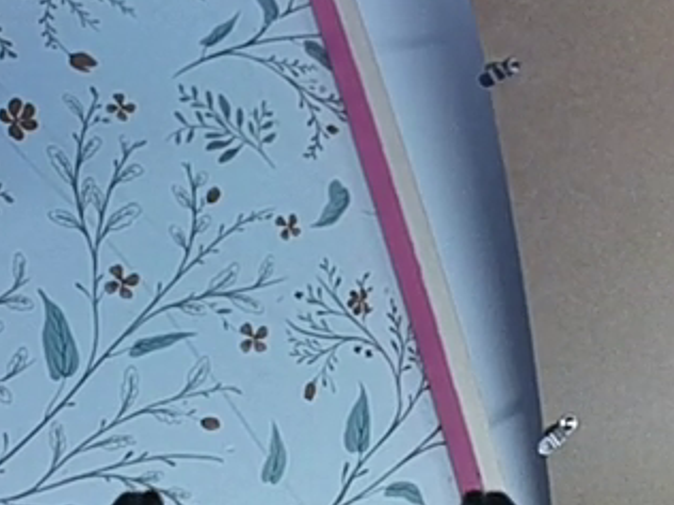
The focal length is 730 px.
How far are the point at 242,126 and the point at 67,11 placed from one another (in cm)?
9.6

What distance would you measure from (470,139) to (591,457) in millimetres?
188

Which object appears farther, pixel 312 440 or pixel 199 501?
pixel 312 440

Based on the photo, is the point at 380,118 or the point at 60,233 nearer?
the point at 60,233

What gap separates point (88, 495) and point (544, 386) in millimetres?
217

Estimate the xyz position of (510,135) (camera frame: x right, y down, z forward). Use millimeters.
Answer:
(84, -55, 340)

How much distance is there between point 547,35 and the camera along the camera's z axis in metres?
0.337

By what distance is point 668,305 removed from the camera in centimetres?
34.5

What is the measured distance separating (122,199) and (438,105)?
19.0 centimetres

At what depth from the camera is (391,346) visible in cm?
35.0

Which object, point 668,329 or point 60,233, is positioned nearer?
point 60,233

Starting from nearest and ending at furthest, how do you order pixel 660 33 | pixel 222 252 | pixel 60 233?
pixel 60 233, pixel 222 252, pixel 660 33

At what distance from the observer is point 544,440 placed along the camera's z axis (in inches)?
13.75

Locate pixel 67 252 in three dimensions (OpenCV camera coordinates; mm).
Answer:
(-106, 2, 275)

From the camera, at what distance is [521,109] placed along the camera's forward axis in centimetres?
33.9

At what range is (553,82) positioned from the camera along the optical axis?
33.8 cm

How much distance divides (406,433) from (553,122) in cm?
16.6

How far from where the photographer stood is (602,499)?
0.352 metres

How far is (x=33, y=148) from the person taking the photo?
274 mm

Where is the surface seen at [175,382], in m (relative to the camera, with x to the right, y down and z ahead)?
(-0.065, 0.054, 0.290)

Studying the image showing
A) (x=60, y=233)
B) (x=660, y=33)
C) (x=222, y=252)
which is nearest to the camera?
(x=60, y=233)

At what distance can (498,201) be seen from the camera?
1.338ft

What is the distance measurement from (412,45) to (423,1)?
3.5 cm
